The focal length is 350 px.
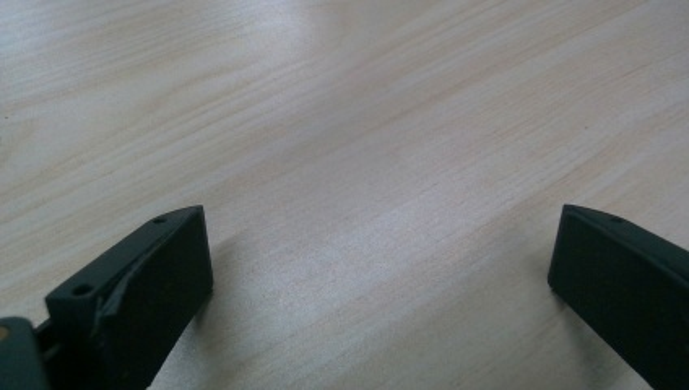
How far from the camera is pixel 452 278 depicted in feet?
0.331

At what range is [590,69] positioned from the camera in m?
0.136

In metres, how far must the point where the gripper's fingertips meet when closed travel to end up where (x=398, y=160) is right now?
0.022

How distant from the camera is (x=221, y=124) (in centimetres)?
12.5

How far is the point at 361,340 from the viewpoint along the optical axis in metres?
0.094

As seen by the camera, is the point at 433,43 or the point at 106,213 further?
the point at 433,43

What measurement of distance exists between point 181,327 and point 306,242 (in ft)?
0.136

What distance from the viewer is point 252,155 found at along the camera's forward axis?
0.392 ft

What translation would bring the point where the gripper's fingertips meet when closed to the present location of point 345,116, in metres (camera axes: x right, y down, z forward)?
(-0.009, -0.036, 0.013)

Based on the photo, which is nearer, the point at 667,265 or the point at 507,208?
the point at 667,265

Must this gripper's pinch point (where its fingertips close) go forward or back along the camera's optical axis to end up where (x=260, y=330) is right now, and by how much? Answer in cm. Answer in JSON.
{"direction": "back", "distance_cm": 1.8}

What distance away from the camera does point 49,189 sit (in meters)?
0.114

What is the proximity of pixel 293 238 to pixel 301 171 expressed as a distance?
23 millimetres

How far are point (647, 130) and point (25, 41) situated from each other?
242 millimetres

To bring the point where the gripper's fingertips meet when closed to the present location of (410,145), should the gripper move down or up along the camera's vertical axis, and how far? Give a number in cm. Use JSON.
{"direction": "up", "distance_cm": 2.5}

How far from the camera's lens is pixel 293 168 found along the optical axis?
4.61 inches

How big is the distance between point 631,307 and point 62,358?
98 mm

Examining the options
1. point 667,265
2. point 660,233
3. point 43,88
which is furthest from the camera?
point 43,88

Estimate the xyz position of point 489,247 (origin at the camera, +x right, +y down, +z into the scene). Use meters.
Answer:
(0.043, 0.016, 0.105)

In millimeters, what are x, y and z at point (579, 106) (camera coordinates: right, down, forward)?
(86, -33, 128)

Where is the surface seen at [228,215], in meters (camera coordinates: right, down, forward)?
(-0.036, 0.006, 0.110)

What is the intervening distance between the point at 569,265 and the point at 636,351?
0.020m

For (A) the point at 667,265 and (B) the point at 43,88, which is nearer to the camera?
(A) the point at 667,265

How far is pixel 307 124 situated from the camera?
0.125 metres

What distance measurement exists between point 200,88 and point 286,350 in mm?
98

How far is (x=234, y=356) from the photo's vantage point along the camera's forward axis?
0.093m

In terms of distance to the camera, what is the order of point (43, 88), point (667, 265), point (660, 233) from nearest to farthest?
1. point (667, 265)
2. point (660, 233)
3. point (43, 88)
